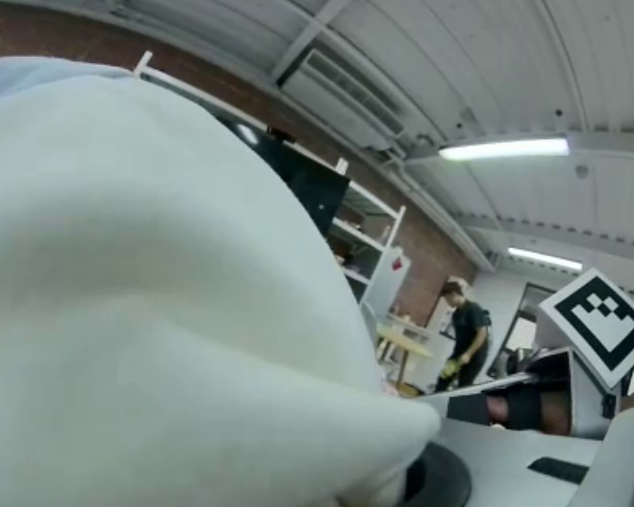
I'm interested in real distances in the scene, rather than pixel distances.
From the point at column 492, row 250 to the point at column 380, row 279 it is 3.85 metres.
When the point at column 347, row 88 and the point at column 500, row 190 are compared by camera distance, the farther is the point at column 500, row 190.
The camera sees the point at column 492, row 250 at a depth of 5.16 metres.
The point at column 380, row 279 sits 3.06 metres from the camera.
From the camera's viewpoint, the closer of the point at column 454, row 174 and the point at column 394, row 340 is the point at column 394, row 340.
